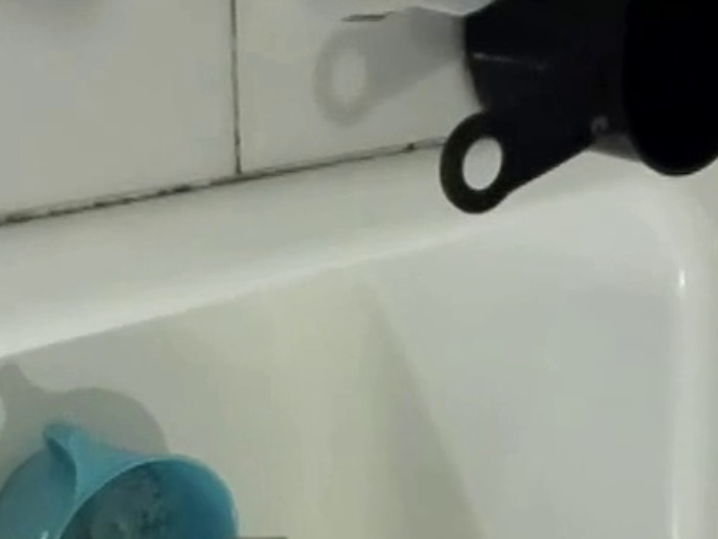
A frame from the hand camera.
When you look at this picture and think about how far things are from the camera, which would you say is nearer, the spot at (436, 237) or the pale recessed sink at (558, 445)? the spot at (436, 237)
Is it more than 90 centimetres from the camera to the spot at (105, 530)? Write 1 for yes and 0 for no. 0
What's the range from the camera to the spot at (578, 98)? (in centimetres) 33.9 centimetres
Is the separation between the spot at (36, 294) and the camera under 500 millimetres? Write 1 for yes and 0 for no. 1
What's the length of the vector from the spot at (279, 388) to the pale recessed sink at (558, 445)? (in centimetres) 13.7 centimetres
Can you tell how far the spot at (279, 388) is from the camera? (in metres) 0.628 metres
